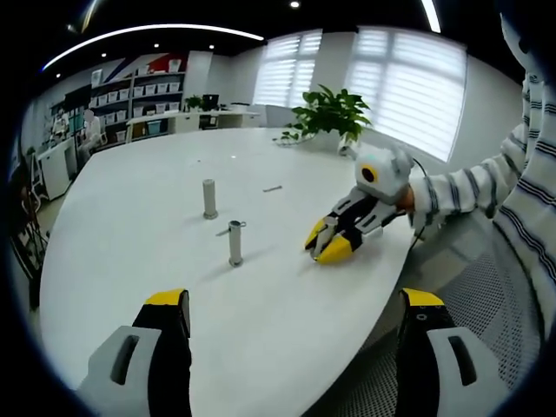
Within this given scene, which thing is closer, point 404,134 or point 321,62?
point 404,134

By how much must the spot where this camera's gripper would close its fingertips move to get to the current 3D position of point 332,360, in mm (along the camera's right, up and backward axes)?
(38, -90, -22)

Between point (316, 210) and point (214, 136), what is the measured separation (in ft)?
2.465

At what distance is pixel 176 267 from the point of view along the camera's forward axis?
197 millimetres

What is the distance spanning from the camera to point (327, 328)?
0.171 m

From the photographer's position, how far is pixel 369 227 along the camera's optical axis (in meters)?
0.235

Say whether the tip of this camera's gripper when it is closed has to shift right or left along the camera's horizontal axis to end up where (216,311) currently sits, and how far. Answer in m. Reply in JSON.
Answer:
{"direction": "left", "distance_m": 0.083}

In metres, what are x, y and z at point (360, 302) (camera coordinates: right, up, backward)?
(0.089, -0.115, -0.205)

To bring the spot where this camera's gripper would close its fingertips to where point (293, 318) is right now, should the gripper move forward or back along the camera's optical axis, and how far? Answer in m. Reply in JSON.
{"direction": "forward", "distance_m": 0.062}

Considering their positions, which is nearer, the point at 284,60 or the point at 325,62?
the point at 325,62

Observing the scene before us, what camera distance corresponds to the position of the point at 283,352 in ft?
0.465

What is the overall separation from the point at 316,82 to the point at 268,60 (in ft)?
5.475

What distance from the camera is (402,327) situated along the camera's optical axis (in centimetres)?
7.6

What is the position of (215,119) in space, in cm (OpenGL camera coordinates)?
(-164.6, 204.7, -343.5)

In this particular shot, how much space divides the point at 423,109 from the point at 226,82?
521.5 cm

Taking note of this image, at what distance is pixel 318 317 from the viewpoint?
0.598 ft

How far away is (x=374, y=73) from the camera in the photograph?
6.037 ft

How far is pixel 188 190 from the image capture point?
35.5cm

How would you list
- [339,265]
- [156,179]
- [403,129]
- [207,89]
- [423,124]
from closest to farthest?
[339,265], [156,179], [423,124], [403,129], [207,89]

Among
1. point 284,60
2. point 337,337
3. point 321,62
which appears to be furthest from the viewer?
point 284,60

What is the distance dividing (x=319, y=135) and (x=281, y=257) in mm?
817

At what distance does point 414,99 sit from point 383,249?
246.8 cm

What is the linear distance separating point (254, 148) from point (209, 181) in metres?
0.490

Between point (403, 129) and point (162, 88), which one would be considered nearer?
point (403, 129)

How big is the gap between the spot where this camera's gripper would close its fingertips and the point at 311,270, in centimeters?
13.0

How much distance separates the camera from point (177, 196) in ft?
1.075

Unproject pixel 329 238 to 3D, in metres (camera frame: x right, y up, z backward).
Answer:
(0.052, -0.035, -0.244)
